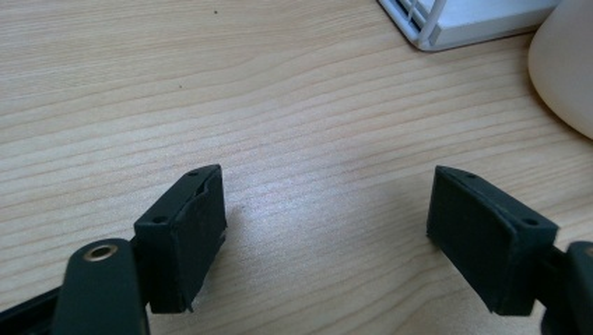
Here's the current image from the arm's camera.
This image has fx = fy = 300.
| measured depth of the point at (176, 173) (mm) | 113 |
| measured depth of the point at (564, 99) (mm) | 120 |
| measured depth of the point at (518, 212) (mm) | 65 |
